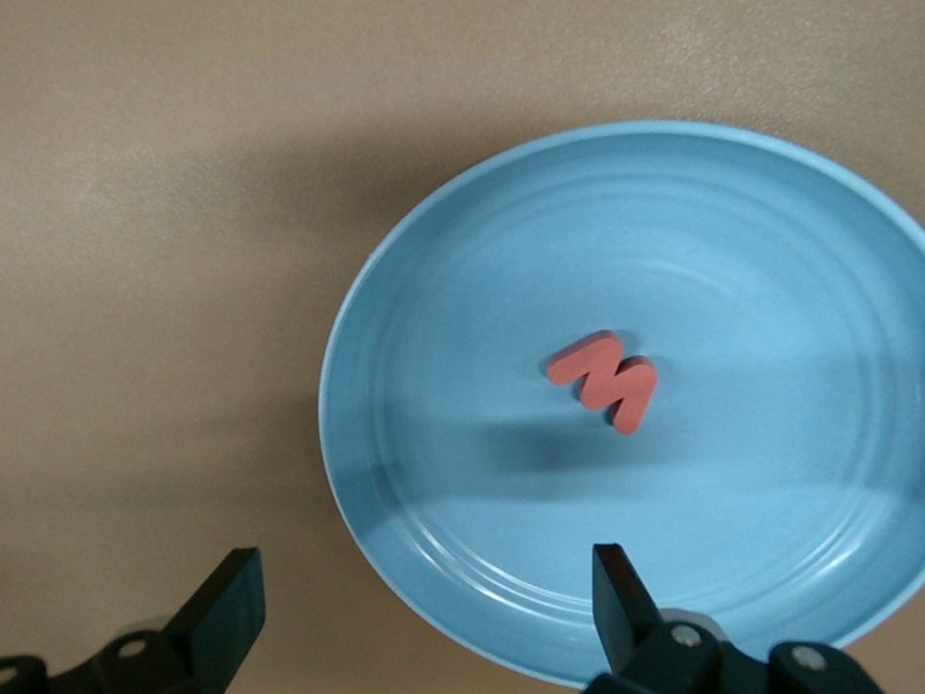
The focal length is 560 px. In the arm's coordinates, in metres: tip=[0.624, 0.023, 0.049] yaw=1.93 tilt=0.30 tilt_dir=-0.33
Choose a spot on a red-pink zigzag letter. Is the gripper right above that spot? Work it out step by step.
Red-pink zigzag letter: at (622, 383)
Going straight down, the gripper lands at: (459, 469)
Gap right in the image ≈ 0.055 m
Gap up in the image ≈ 0.038 m
Image right, in the arm's axes = (cos(yaw), sin(yaw)) = (cos(1.93), sin(1.93)) = (-0.352, 0.936)
Image up, in the arm's axes = (-sin(yaw), cos(yaw)) = (-0.936, -0.352)
Move = gap right × image right + gap up × image up = 0.055 × (-0.352, 0.936) + 0.038 × (-0.936, -0.352) = (-0.055, 0.038) m
Target = tip + move = (0.624, 0.023) + (-0.055, 0.038) = (0.569, 0.061) m
Length of the move = √((-0.055)² + 0.038²) = 0.067 m
Lined up (within 0.02 m)? 0.067 ≥ 0.02, so no
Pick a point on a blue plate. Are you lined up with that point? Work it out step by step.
Blue plate: at (743, 263)
Going straight down, the gripper lands at: (459, 469)
Gap right in the image ≈ 0.088 m
Gap up in the image ≈ 0.078 m
Image right, in the arm's axes = (cos(yaw), sin(yaw)) = (cos(1.93), sin(1.93)) = (-0.352, 0.936)
Image up, in the arm's axes = (-sin(yaw), cos(yaw)) = (-0.936, -0.352)
Move = gap right × image right + gap up × image up = 0.088 × (-0.352, 0.936) + 0.078 × (-0.936, -0.352) = (-0.104, 0.055) m
Target = tip + move = (0.624, 0.023) + (-0.104, 0.055) = (0.520, 0.078) m
Length of the move = √((-0.104)² + 0.055²) = 0.118 m
Lined up (within 0.02 m)? 0.118 ≥ 0.02, so no
